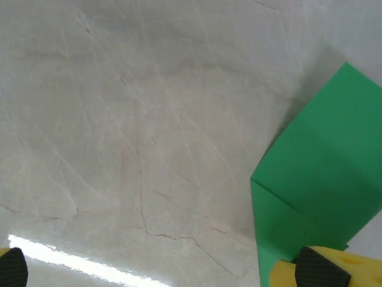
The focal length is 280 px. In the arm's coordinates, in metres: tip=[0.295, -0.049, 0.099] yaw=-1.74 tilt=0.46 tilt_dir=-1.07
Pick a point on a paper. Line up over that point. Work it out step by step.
Paper: at (323, 178)
Going straight down, the gripper lands at: (110, 194)
Offset right in the image ~ 0.166 m
Offset up in the image ~ -0.003 m
Image right, in the arm's axes = (cos(yaw), sin(yaw)) = (cos(-1.74), sin(-1.74)) = (-0.168, -0.986)
Image up, in the arm's axes = (-sin(yaw), cos(yaw)) = (0.986, -0.168)
Move = offset right * image right + offset up * image up = 0.166 * (-0.168, -0.986) + (-0.003) * (0.986, -0.168) = (-0.031, -0.163) m
New position = tip + move = (0.295, -0.049) + (-0.031, -0.163) = (0.264, -0.212) m
Distance to move = sqrt((-0.031)**2 + (-0.163)**2) = 0.166 m
Lined up already (within 0.02 m)? 0.166 >= 0.02, so no
